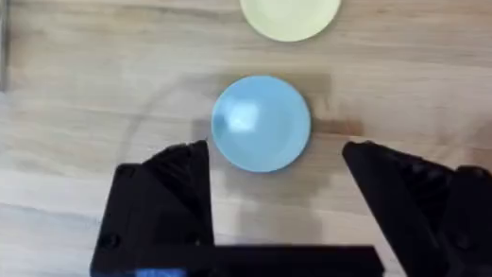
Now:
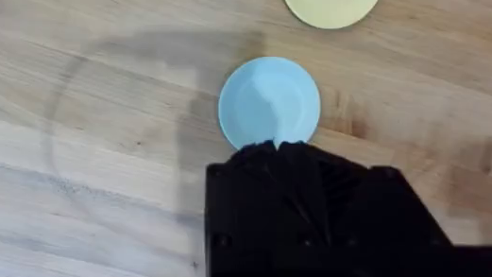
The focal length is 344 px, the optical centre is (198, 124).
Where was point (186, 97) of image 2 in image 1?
[184, 127]
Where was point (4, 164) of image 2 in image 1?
[43, 210]
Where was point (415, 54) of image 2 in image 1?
[394, 44]
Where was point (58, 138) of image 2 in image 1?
[82, 182]
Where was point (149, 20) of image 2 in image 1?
[140, 68]
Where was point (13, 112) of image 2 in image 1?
[45, 165]
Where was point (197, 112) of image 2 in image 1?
[195, 138]
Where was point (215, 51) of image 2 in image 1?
[200, 82]
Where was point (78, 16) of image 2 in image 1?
[83, 77]
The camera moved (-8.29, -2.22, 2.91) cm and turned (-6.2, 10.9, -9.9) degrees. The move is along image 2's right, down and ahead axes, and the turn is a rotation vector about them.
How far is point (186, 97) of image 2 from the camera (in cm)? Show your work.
Match in image 1: (184, 127)
Lens distortion: small
Corrected for the turn = (184, 127) rotated by (6.2, -10.9, 9.9) degrees = (120, 81)
Shift in x = 120 - 186 = -66 px
Pixels from centre = 120 - 198 = -78 px
Depth = (focal length × move right - pixels from centre × move ahead) / shift = (344 × (-8.29) - (-78) × 2.91) / (-66) = (-2851.76 - (-226.98)) / (-66) = -2624.78 / (-66) = 39.8 cm
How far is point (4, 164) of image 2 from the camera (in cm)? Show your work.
Match in image 1: (43, 210)
Lens distortion: small
Corrected for the turn = (43, 210) rotated by (6.2, -10.9, 9.9) degrees = (-51, 143)
Shift in x = -51 - 4 = -55 px
Pixels from centre = -51 - 198 = -249 px
Depth = (focal length × move right - pixels from centre × move ahead) / shift = (344 × (-8.29) - (-249) × 2.91) / (-55) = (-2851.76 - (-724.59)) / (-55) = -2127.17 / (-55) = 38.7 cm
